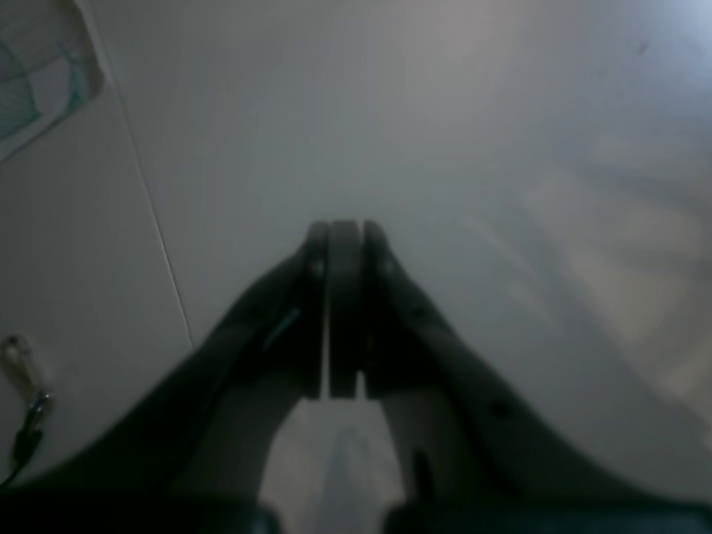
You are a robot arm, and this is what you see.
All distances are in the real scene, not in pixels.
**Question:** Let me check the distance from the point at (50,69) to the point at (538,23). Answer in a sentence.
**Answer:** Going straight from the point at (50,69) to the point at (538,23) covers 274 millimetres.

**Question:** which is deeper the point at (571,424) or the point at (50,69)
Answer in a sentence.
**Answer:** As for the point at (571,424) and the point at (50,69), the farther away is the point at (50,69).

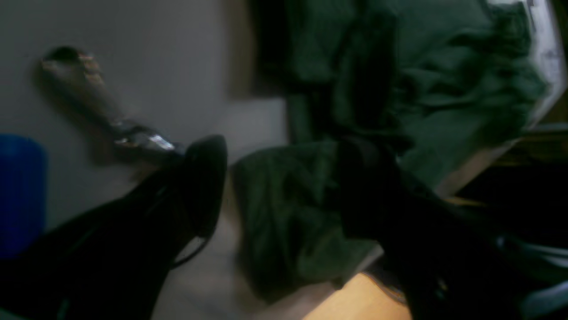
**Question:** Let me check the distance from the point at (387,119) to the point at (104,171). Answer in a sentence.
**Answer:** Going straight from the point at (387,119) to the point at (104,171) covers 199 millimetres.

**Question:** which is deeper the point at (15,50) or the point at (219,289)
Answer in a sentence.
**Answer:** As for the point at (15,50) and the point at (219,289), the farther away is the point at (219,289).

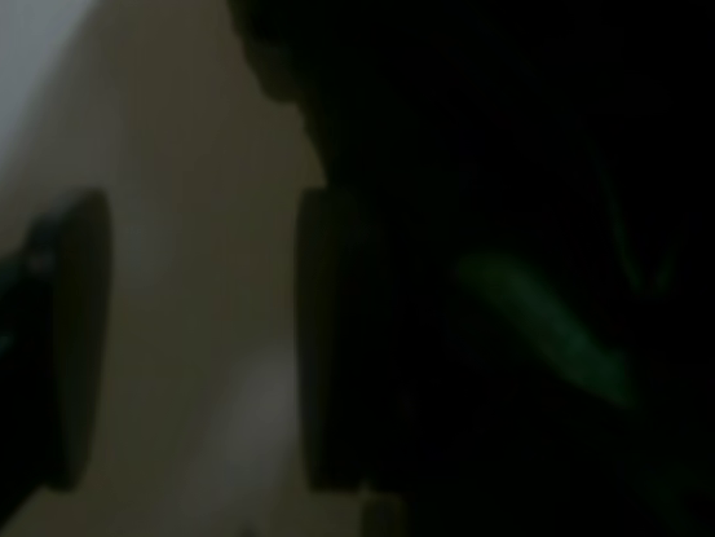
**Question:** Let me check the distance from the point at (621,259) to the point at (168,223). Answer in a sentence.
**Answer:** Going straight from the point at (621,259) to the point at (168,223) covers 110 millimetres.

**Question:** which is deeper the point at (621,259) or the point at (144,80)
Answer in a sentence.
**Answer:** As for the point at (621,259) and the point at (144,80), the farther away is the point at (144,80).

